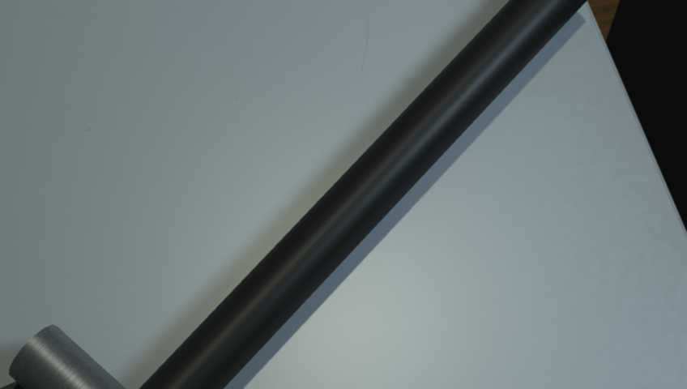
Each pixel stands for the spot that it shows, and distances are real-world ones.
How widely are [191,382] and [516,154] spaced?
0.17m

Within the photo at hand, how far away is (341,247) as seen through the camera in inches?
28.58

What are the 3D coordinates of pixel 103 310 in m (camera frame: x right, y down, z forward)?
(-0.099, 0.048, 0.740)

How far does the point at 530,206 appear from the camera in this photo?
2.483ft

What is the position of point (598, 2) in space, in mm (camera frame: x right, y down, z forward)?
(232, -175, 1633)

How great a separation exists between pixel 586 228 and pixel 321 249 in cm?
11.6

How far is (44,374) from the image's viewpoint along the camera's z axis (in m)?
0.70

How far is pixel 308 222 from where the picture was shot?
72.6cm

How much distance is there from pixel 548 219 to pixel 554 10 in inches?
3.47

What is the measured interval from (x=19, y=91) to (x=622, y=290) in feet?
0.89

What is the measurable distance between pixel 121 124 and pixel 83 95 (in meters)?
0.02

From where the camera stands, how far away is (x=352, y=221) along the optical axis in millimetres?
726

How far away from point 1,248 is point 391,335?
0.17 meters

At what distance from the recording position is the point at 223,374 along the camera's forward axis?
2.322 feet

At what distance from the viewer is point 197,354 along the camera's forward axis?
0.70 meters

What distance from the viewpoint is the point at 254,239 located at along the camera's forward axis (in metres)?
0.75

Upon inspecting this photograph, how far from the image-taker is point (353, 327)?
29.06 inches

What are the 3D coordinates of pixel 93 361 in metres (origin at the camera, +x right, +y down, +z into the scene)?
(-0.099, 0.066, 0.710)
